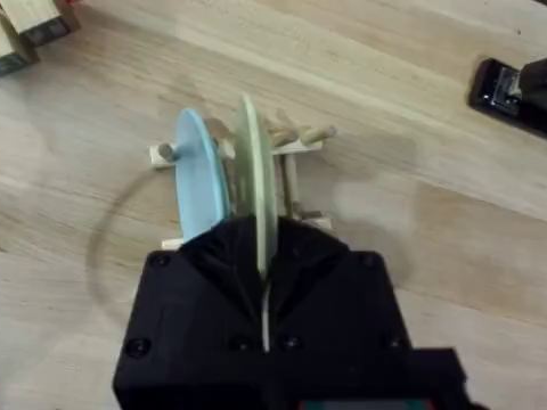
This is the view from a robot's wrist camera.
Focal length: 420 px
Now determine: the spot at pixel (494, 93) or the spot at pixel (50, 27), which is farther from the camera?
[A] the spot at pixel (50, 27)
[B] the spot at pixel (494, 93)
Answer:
B
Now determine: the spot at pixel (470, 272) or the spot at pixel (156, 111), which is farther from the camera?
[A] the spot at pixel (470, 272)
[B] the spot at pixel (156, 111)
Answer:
A
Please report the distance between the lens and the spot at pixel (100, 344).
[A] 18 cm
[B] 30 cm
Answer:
B
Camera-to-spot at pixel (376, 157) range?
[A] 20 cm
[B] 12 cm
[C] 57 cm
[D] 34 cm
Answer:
D
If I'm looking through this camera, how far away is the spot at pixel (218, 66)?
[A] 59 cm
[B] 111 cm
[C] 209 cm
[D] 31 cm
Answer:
D
